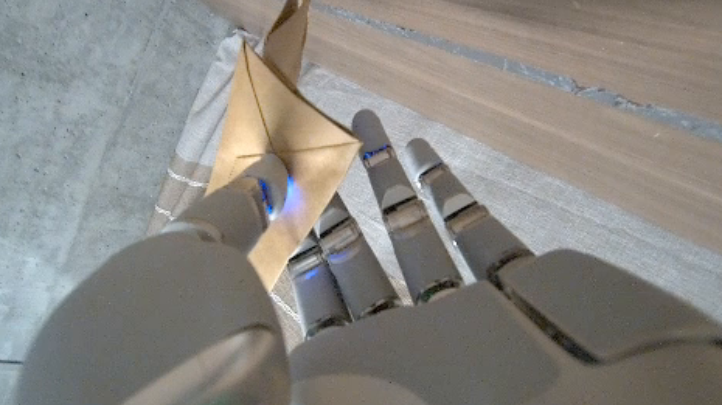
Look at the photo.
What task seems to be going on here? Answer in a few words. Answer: Handling a folded paper item
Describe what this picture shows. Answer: A grey robot hand holds a folded tan paper-like item above a light cloth, with a wood-look surface and a grey concrete-like surface around it.
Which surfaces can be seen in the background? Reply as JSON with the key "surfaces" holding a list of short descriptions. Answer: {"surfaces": ["brown wood-look surface", "light grey cloth", "speckled grey concrete-like surface"]}
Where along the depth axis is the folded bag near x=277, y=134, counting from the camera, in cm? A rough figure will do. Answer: 12 centimeters
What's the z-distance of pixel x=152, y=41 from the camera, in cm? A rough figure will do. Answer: 82 centimeters
